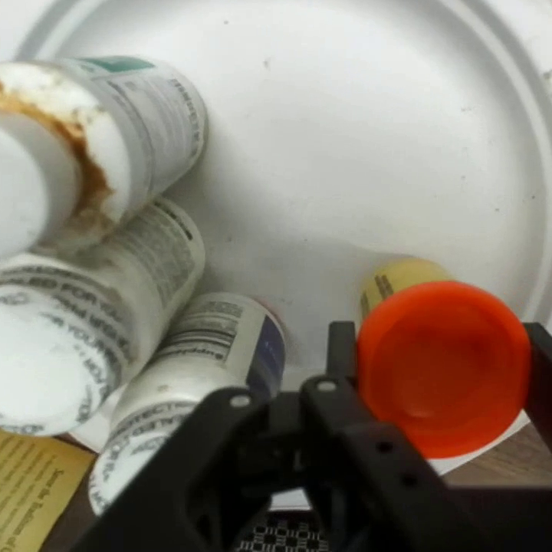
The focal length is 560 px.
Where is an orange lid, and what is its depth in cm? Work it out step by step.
Location: (442, 370)
Endpoints: (375, 307), (513, 419)
Apparent span = sqrt((513 - 375)^2 + (419 - 307)^2) = 178 px
Real span ≈ 5.0 cm
Distance = focal length * real span / apparent span = 560 * 5.0 / 178 = 15.7 cm
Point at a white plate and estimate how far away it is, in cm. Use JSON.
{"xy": [412, 121], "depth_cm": 18.5}
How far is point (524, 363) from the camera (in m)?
0.153
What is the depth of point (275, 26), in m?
0.174
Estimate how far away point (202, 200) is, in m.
0.197
